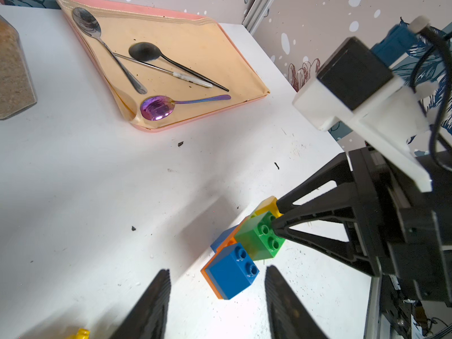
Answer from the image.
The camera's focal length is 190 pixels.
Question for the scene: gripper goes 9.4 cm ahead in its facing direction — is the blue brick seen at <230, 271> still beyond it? No.
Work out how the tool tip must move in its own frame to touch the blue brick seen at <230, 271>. Right 1.3 cm, down 6.9 cm and forward 5.2 cm.
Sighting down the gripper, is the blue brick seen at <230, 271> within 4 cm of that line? No.
